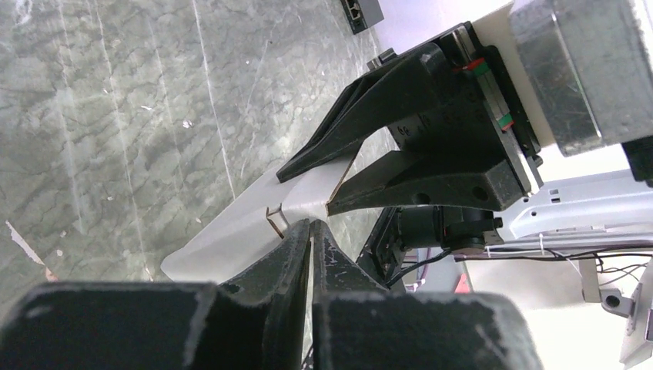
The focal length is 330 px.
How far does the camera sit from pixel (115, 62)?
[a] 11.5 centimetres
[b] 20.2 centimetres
b
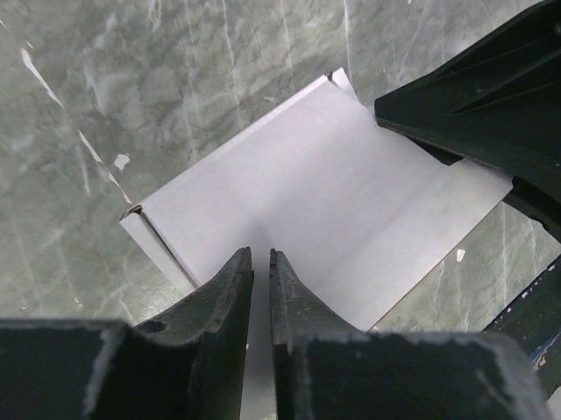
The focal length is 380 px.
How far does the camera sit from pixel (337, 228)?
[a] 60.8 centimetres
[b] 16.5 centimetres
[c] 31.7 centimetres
b
